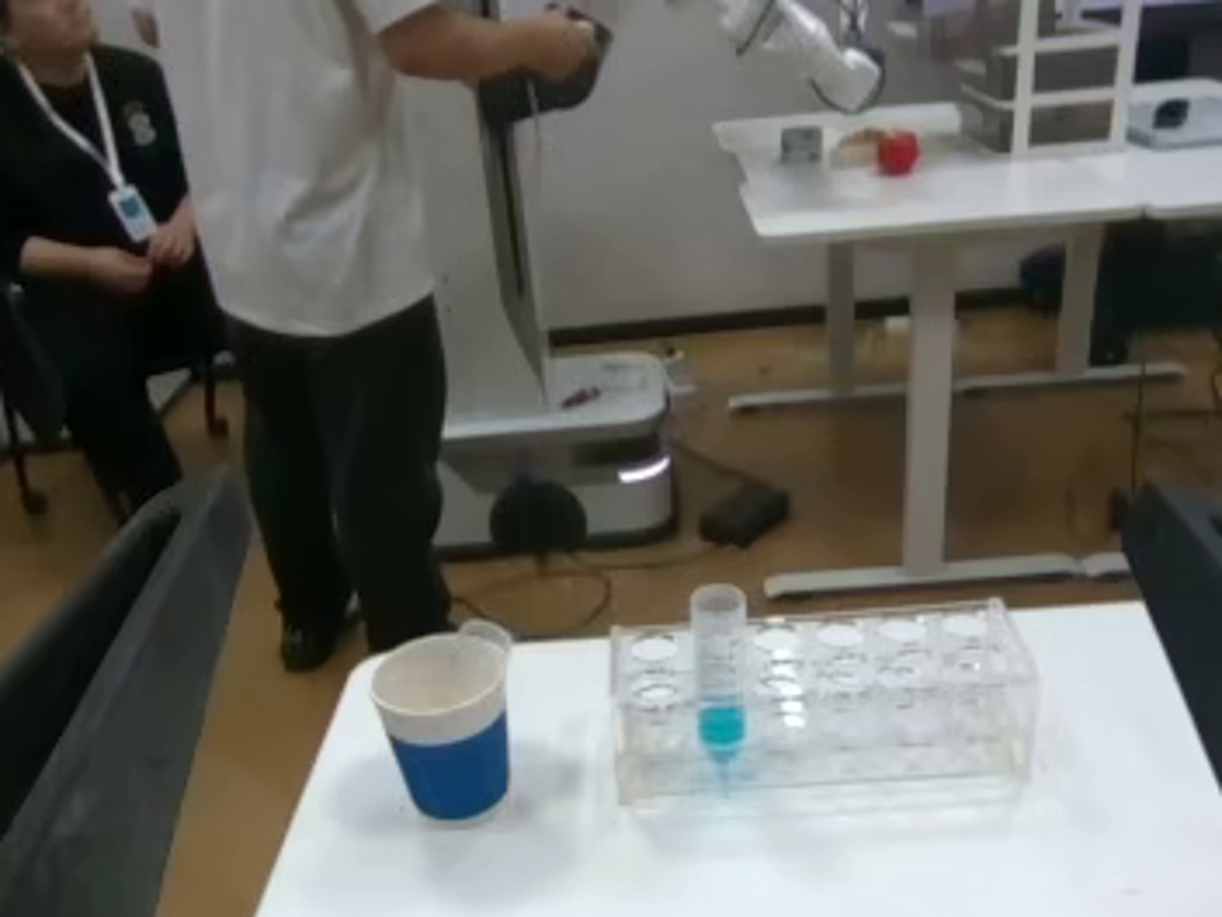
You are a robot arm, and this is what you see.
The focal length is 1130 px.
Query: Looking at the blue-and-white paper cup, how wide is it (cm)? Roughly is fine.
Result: 6 cm
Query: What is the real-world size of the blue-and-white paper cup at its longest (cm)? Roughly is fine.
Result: 10 cm
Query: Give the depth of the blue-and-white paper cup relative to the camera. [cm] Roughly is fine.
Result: 66 cm
